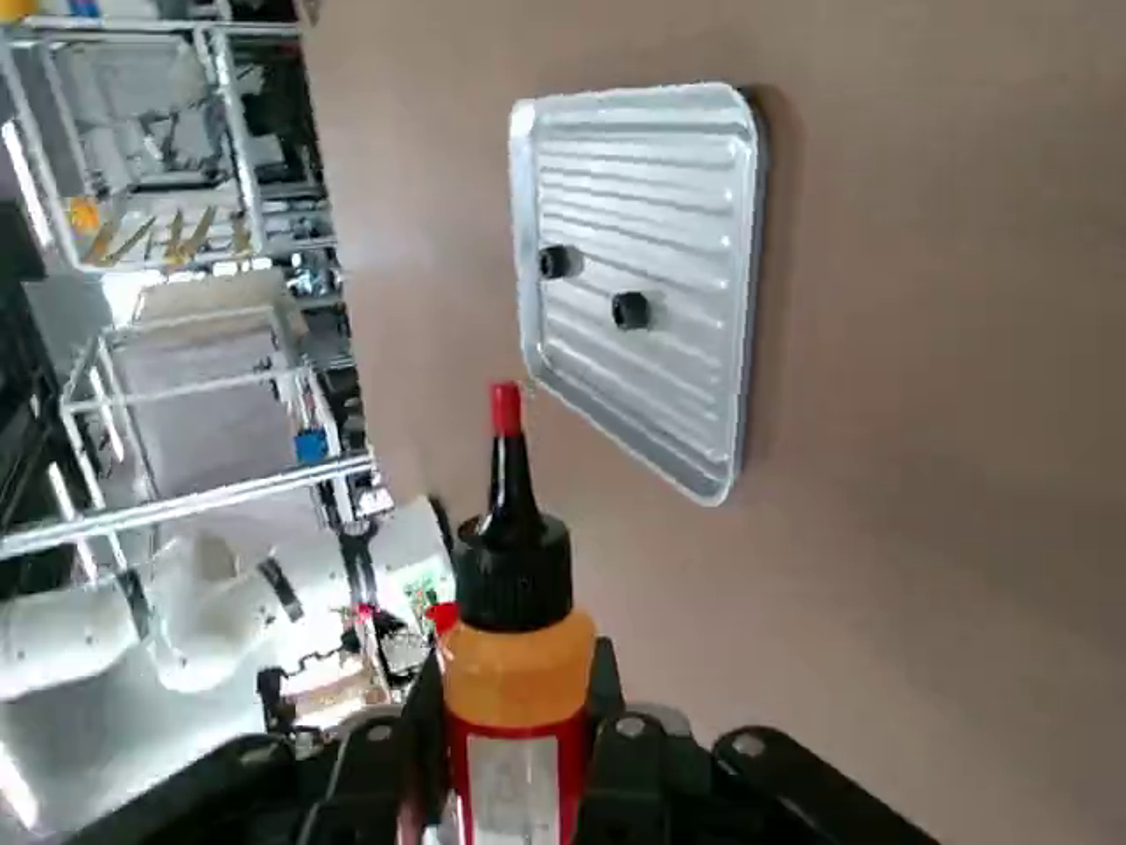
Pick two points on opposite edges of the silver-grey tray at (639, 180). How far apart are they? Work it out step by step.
Physical span ≈ 19.8 cm
Edge pixels: (637, 90), (637, 456)
Span in pixels = 456 − 90 = 366 px
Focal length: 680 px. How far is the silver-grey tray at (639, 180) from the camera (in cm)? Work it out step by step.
Depth = focal length × physical span / span in pixels = 680 × 19.8 / 366 = 36.8 cm
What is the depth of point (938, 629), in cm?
25.2
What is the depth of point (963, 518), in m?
0.233
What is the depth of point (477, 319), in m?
0.672
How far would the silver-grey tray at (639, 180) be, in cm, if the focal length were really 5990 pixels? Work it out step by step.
Depth = focal length × physical span / span in pixels = 5990 × 19.8 / 366 = 324.0 cm
